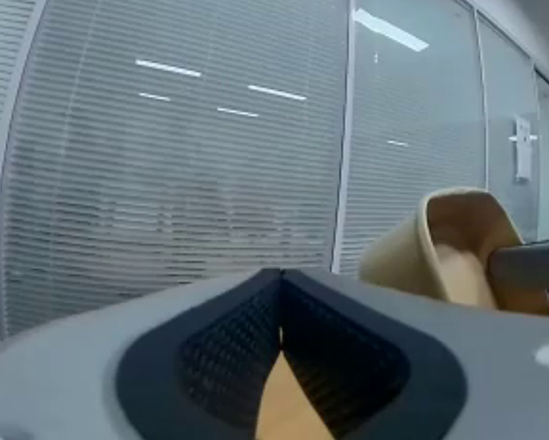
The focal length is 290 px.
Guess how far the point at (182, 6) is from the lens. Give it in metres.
about 0.721 m

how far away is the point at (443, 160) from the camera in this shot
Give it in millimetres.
about 1316 mm

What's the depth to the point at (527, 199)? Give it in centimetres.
about 185.9 cm

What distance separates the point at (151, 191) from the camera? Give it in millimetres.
about 809 mm

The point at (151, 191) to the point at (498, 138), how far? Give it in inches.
about 79.8 in

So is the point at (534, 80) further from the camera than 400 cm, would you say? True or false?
false

